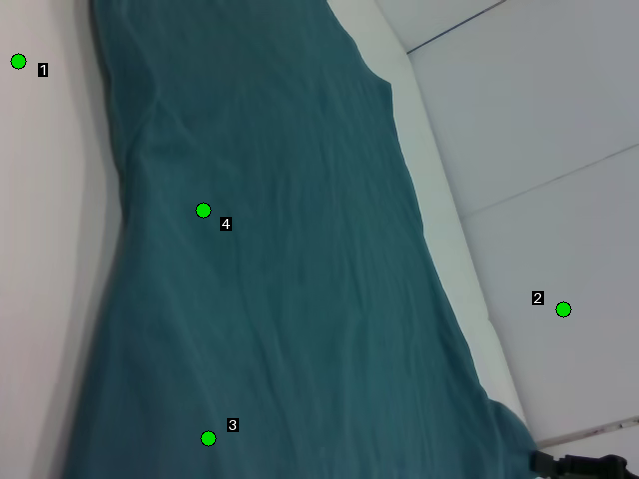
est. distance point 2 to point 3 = 0.783 m
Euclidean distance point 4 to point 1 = 0.107 m
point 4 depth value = 0.312 m
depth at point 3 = 0.232 m
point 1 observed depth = 0.242 m
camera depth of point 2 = 0.900 m
